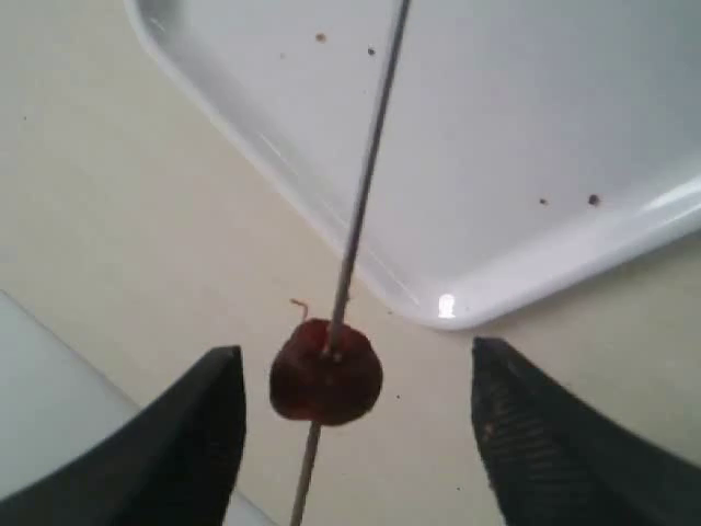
Work out how far point <610, 163> is from the camera's viewpoint.
a. 665 millimetres
b. 180 millimetres
c. 346 millimetres
d. 1280 millimetres
b
Distance of point <657, 178> from the lens?
a. 85 millimetres
b. 176 millimetres
c. 20 millimetres
d. 41 millimetres
b
whether the white tray near <526, 264> is farther from the viewer than point <417, 481>
a. No
b. Yes
a
I want to know how far point <367, 429> is from the camera.
a. 183 millimetres
b. 303 millimetres
c. 502 millimetres
b
depth of the metal skewer near <367, 164>
a. 331 millimetres
b. 506 millimetres
c. 217 millimetres
c
Distance, the white tray near <526, 264> to the metal skewer near <367, 164>?
a. 114 millimetres
b. 73 millimetres
b
